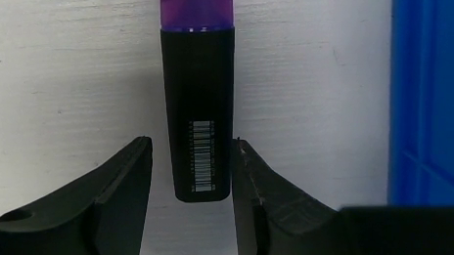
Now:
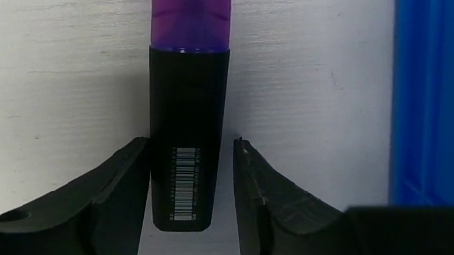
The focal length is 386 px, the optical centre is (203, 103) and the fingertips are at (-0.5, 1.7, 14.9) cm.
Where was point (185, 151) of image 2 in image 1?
[201, 124]
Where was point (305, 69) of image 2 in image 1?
[310, 47]
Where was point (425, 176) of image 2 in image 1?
[421, 145]
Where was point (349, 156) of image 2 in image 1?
[351, 130]
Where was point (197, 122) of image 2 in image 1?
[210, 95]
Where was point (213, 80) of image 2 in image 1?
[221, 56]
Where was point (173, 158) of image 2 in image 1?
[190, 132]
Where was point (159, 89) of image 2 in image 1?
[172, 67]
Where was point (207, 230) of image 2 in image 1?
[226, 200]
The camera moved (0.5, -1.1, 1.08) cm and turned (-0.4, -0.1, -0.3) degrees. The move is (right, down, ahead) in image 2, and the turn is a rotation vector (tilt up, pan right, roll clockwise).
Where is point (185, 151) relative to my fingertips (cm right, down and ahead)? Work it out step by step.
In image 1: (201, 124)
Lens distortion: small
Corrected for the turn = (201, 124) rotated by (0.4, 0.1, 0.3) degrees = (202, 121)
Shift in y = 121 − 151 = -30 px
Pixels from centre = 121 − 103 = 18 px
Depth = (focal length × move down − pixels from centre × move ahead) / shift = (386 × (-1.1) − 18 × 1.08) / (-30) = (-424.6 − 19.44) / (-30) = -444.04 / (-30) = 14.8 cm
Right of the camera = (x − centre x) × depth / focal length = (185 − 203) × 14.8 / 386 = -0.7 cm
Down from the camera = (y − centre y) × depth / focal length = (151 − 103) × 14.8 / 386 = 1.8 cm
Offset = (right, down, depth) − fingertips = (-0.7, 1.8, 14.8) − (-0.5, 1.7, 14.9) = (-0.2, 0.1, -0.1) cm
Is that point where the fingertips would close? yes
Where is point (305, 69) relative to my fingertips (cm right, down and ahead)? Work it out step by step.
In image 1: (310, 47)
Lens distortion: small
Corrected for the turn = (310, 47) rotated by (0.4, 0.1, 0.3) degrees = (311, 45)
Shift in y = 45 − 69 = -24 px
Pixels from centre = 45 − 103 = -58 px
Depth = (focal length × move down − pixels from centre × move ahead) / shift = (386 × (-1.1) − (-58) × 1.08) / (-24) = (-424.6 − (-62.64)) / (-24) = -361.96 / (-24) = 15.1 cm
Right of the camera = (x − centre x) × depth / focal length = (305 − 203) × 15.1 / 386 = 4.0 cm
Down from the camera = (y − centre y) × depth / focal length = (69 − 103) × 15.1 / 386 = -1.3 cm
Offset = (right, down, depth) − fingertips = (4.0, -1.3, 15.1) − (-0.5, 1.7, 14.9) = (4.5, -3.0, 0.2) cm
Is that point where the fingertips would close? no
